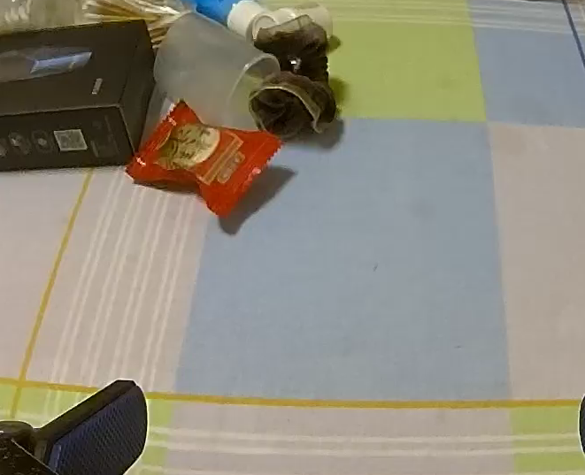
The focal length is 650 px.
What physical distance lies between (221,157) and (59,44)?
134mm

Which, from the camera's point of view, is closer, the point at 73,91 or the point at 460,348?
the point at 460,348

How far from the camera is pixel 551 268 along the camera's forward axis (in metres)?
0.319

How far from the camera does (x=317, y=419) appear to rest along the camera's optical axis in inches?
11.15

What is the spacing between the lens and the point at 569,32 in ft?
1.404

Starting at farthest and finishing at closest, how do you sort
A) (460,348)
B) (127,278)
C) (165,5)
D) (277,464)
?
(165,5) > (127,278) > (460,348) > (277,464)

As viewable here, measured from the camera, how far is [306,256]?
1.088 ft

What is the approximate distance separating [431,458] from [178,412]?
0.372 feet

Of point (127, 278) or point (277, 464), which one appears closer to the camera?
point (277, 464)

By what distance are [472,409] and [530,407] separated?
27 mm

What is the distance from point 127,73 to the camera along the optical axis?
35.2cm

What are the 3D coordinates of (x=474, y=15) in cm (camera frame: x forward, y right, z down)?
(44.0, 12.8, -15.9)

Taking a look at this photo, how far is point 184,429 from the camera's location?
0.283m

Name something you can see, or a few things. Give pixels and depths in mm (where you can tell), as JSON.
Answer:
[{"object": "clear plastic cup", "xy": [211, 78]}, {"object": "dark fabric hair scrunchie", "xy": [293, 102], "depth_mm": 364}]

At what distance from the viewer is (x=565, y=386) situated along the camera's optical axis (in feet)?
0.927

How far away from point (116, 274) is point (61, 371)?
58 mm

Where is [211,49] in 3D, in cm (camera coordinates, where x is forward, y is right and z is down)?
(37.5, -4.9, -10.9)

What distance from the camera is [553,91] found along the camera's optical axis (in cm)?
39.2
